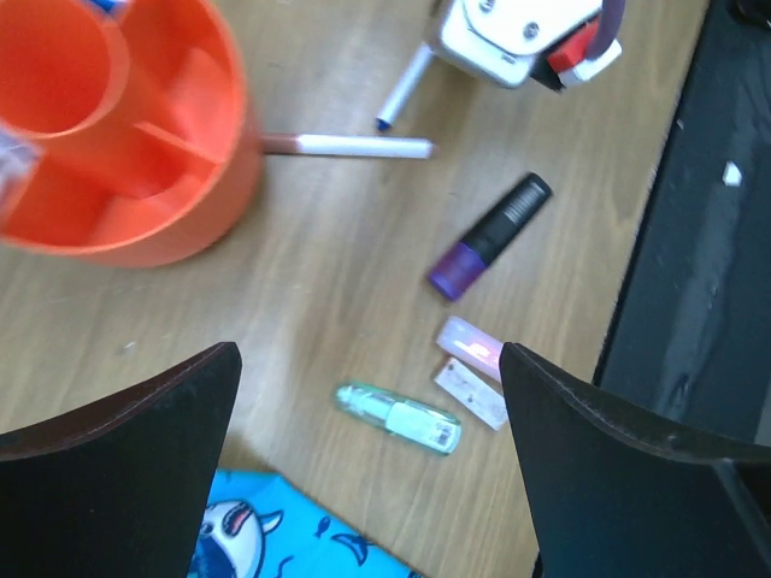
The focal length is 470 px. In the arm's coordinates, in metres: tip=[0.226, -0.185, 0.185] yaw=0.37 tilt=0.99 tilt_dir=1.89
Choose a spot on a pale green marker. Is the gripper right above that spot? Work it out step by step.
Pale green marker: at (399, 418)
Going straight down, the gripper lands at: (358, 351)
Error right in the image: about 0.026 m
Error up in the image: about -0.042 m
Image right, in the arm's axes = (cos(yaw), sin(yaw)) = (cos(0.37), sin(0.37)) = (0.932, 0.362)
Image up, in the arm's axes = (-sin(yaw), cos(yaw)) = (-0.362, 0.932)
Move = error right * image right + error up * image up = 0.026 * (0.932, 0.362) + (-0.042) * (-0.362, 0.932) = (0.039, -0.030) m
Goal = tip + move = (0.226, -0.185) + (0.039, -0.030) = (0.265, -0.215) m
Distance to move = sqrt(0.039^2 + (-0.030)^2) = 0.049 m
Lined up (within 0.02 m)? 0.049 >= 0.02, so no
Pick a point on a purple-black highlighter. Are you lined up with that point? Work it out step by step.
Purple-black highlighter: at (489, 234)
Going straight down, the gripper lands at: (358, 351)
Error right in the image: about 0.086 m
Error up in the image: about 0.078 m
Image right, in the arm's axes = (cos(yaw), sin(yaw)) = (cos(0.37), sin(0.37)) = (0.932, 0.362)
Image up, in the arm's axes = (-sin(yaw), cos(yaw)) = (-0.362, 0.932)
Move = error right * image right + error up * image up = 0.086 * (0.932, 0.362) + 0.078 * (-0.362, 0.932) = (0.052, 0.104) m
Goal = tip + move = (0.226, -0.185) + (0.052, 0.104) = (0.278, -0.081) m
Distance to move = sqrt(0.052^2 + 0.104^2) = 0.116 m
Lined up (within 0.02 m)? 0.116 >= 0.02, so no
